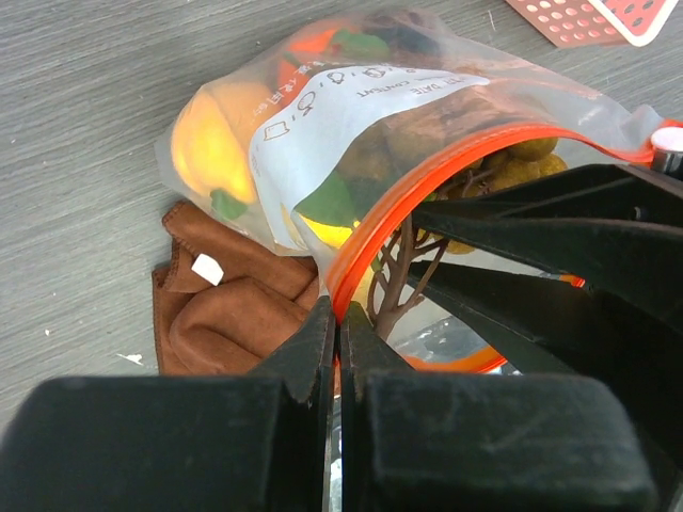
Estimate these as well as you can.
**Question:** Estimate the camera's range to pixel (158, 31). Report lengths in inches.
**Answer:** 11.7 in

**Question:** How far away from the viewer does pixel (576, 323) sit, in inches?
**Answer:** 5.6 in

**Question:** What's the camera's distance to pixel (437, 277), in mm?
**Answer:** 170 mm

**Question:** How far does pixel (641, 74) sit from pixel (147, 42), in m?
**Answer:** 0.470 m

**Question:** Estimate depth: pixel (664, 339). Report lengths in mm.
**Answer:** 120 mm

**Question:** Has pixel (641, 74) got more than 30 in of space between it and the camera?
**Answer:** no

